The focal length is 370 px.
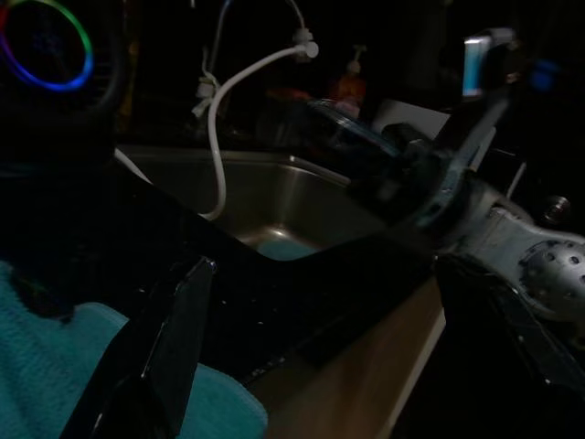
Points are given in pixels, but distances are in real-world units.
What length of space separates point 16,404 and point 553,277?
287 mm

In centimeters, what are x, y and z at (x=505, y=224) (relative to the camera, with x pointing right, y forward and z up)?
(13.6, 24.3, -0.5)

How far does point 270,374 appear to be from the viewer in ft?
0.621

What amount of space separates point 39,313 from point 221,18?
61.7cm

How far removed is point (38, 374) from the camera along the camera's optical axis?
0.155 meters

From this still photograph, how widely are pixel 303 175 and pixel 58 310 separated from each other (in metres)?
0.691

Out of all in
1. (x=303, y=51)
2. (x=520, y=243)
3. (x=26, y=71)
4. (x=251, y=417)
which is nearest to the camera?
(x=251, y=417)

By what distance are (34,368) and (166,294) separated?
0.405 ft

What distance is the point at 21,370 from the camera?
15.4cm

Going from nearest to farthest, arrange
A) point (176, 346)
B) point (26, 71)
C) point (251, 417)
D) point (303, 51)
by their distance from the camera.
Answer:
point (176, 346), point (251, 417), point (26, 71), point (303, 51)

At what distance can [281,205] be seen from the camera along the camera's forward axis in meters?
0.851

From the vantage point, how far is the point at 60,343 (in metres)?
0.168

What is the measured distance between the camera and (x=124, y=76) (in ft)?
1.206

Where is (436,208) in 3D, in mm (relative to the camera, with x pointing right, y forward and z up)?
(93, 250, 6)

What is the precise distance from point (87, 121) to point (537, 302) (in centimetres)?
39.7

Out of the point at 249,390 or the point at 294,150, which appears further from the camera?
the point at 294,150

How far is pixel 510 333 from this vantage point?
0.071 metres

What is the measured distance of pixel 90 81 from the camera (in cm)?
34.3

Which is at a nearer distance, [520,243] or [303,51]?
[520,243]

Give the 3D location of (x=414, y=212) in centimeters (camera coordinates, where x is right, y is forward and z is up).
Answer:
(8.0, 25.7, 0.3)

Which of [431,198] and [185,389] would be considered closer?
[185,389]

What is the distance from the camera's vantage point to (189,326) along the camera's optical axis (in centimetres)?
8.5

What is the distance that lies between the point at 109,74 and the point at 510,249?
0.378 meters
